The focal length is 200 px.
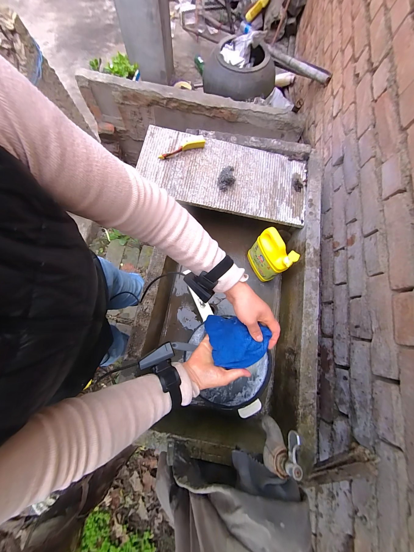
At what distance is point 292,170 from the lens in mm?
722

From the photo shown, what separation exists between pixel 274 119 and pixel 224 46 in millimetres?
627

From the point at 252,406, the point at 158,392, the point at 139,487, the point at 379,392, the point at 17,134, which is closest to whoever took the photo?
the point at 17,134

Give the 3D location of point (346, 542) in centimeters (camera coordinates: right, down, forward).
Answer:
(34.7, 66.1, 48.7)

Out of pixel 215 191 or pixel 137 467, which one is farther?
pixel 137 467

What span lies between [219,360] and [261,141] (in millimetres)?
768

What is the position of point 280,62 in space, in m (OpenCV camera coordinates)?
(0.449, -1.314, 1.206)

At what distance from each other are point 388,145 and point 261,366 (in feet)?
2.441

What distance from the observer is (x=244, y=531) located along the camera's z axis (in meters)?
0.234

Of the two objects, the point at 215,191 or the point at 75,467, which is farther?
the point at 215,191

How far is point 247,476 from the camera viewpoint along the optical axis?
0.887 ft

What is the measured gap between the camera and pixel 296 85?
142.3 cm

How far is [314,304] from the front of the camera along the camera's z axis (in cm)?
58.0

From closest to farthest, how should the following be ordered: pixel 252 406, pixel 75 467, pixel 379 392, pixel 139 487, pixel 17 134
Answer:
pixel 17 134 → pixel 75 467 → pixel 379 392 → pixel 252 406 → pixel 139 487

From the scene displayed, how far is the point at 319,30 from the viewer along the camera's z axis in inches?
46.54

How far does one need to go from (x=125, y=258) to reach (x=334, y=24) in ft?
5.671

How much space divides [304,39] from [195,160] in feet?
5.806

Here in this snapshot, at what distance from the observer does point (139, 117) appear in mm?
1120

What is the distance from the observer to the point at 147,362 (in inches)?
14.79

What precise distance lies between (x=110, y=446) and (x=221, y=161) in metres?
0.793

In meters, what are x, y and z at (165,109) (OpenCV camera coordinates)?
(-0.225, -0.908, 1.066)

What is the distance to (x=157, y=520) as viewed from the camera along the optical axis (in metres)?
1.005

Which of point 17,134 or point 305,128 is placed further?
point 305,128
